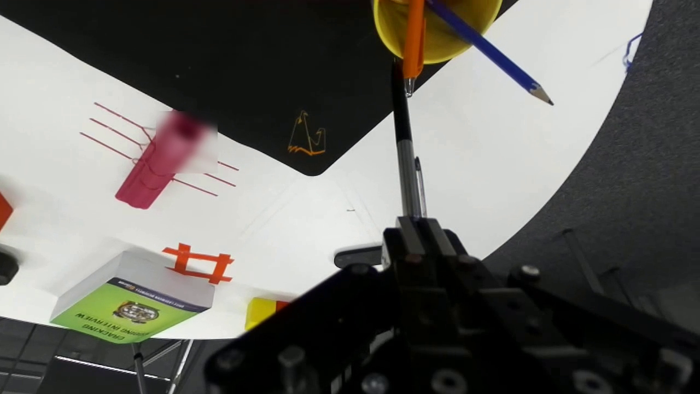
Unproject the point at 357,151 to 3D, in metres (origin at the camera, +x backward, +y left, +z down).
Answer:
(-0.462, -0.017, -0.056)

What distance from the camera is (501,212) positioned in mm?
568

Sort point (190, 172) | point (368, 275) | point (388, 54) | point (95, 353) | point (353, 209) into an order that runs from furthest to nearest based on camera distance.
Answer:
point (95, 353) > point (353, 209) > point (190, 172) > point (388, 54) > point (368, 275)

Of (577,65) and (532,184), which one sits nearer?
(577,65)

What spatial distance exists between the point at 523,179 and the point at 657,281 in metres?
2.637

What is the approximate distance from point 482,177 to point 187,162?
0.384 m

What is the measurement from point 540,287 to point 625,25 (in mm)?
369

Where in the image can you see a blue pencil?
[501,58]

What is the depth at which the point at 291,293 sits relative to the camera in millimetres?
747

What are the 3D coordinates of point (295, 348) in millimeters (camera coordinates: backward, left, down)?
(-87, 12, 36)

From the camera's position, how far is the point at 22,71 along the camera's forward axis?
1.194 ft

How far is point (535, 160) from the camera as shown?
0.487 metres

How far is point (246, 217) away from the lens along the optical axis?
55.3 cm

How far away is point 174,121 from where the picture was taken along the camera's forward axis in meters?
0.407

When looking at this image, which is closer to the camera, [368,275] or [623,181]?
[368,275]

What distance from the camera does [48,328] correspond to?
6.907 feet

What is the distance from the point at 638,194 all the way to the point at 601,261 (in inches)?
24.03

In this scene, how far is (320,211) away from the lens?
21.60 inches
